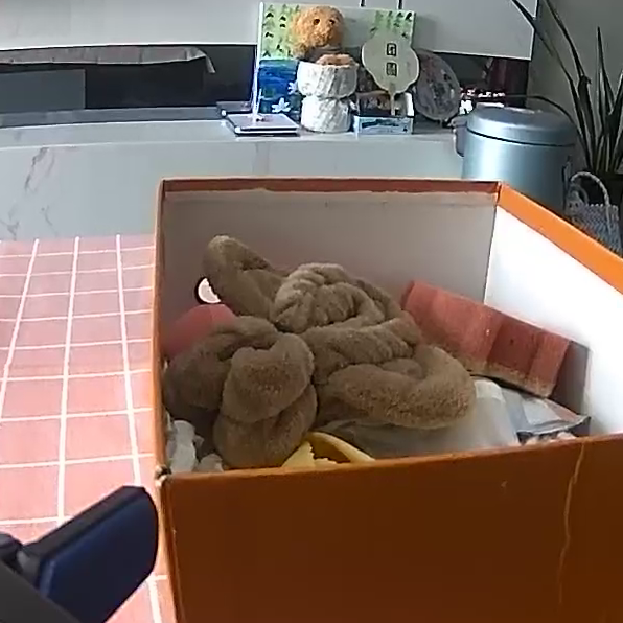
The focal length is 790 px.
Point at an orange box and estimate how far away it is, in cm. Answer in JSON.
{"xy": [485, 566], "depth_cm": 21.2}
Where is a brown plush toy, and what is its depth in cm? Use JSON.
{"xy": [317, 27], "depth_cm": 171.6}
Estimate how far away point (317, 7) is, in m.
1.739
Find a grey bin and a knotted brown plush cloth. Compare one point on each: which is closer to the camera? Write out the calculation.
Grey bin: pixel (514, 145), depth ≈ 160.6 cm
Knotted brown plush cloth: pixel (317, 344), depth ≈ 31.8 cm
Compare the depths: 31.8 < 160.6
Closer: knotted brown plush cloth
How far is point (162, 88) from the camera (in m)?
1.752
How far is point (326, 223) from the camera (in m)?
0.460
